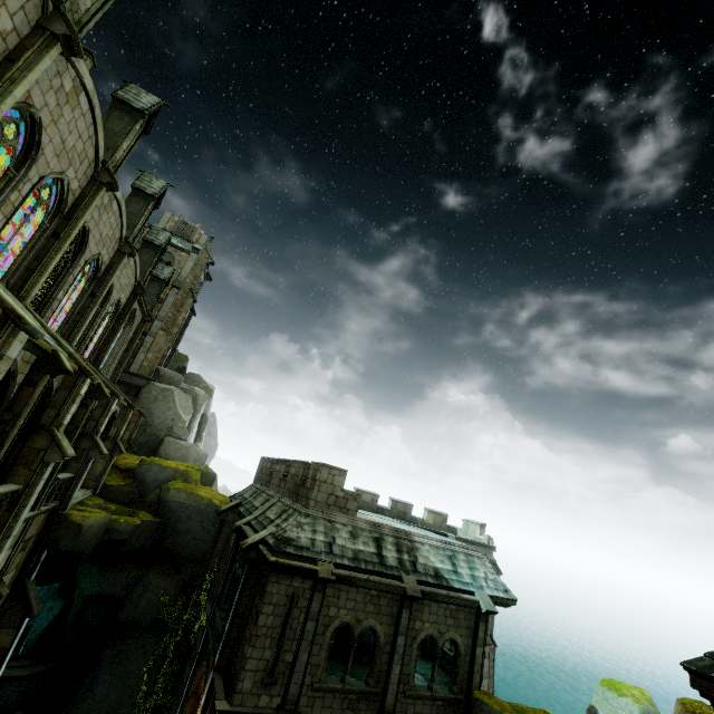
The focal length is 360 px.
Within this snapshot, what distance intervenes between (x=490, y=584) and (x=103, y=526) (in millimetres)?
19365

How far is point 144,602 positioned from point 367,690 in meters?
14.8

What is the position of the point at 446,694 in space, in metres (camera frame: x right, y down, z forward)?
(3.50, 13.15, 13.91)

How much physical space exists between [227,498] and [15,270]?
756 inches

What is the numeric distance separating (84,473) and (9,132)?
1469 cm

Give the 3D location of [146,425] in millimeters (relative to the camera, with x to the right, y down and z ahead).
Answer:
(-17966, 5862, 30500)

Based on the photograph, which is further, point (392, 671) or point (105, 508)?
point (105, 508)

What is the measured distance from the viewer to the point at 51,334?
502 inches

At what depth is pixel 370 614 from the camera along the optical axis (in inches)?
531

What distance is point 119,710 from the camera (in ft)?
57.7

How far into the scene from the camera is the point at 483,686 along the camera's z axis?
2555 cm

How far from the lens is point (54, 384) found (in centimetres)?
1214

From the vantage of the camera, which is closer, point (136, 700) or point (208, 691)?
point (208, 691)

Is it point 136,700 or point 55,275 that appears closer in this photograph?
point 55,275

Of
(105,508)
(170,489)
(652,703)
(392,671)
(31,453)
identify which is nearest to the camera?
(31,453)

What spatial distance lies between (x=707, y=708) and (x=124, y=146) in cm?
2569

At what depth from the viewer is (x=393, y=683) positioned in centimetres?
1312

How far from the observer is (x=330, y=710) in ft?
40.1

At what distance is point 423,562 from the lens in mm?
15555

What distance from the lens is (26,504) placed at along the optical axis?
38.2 feet

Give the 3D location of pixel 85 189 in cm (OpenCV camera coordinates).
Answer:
(-1100, -680, 1446)

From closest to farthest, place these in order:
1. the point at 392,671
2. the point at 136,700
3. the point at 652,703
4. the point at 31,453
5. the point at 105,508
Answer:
the point at 31,453
the point at 392,671
the point at 652,703
the point at 136,700
the point at 105,508

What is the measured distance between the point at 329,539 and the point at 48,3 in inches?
730
